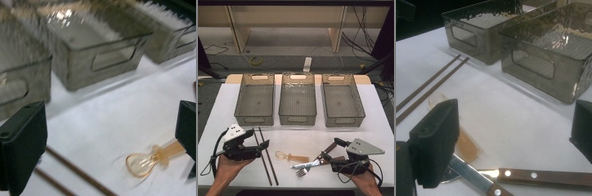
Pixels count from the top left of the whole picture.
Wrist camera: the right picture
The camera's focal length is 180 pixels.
Depth of the riveted wooden handle located at (x=547, y=179) from the viewer? No need to be exact.
175 mm
How far back from the lens is pixel (x=508, y=95)? No need to be exact.
294 mm
Would you say pixel (x=446, y=15) is behind pixel (x=434, y=167), depth-wise, from the camera's view? True or false?
true
need distance pixel (x=508, y=95) to the riveted wooden handle located at (x=547, y=179)
No need to be exact.
150 mm
Depth to pixel (x=411, y=19), please. No need to be exact.
279 mm
Check: pixel (x=564, y=121) nearer than 400 mm to camera? True or false?
true
Quick sanity check: pixel (x=558, y=106) more than 100 mm out from the camera? True or false?
true
What's the length of the vector from pixel (x=434, y=167) to pixel (x=507, y=122)? No need to be exact.
187 mm
